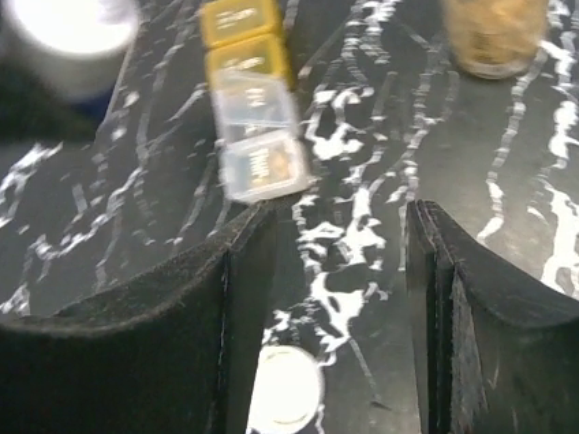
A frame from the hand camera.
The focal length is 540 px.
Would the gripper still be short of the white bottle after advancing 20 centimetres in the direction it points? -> No.
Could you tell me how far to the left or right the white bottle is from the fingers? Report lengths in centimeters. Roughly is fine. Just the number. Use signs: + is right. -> -10
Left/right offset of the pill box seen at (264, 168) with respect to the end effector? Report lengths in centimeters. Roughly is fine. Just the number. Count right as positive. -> -4
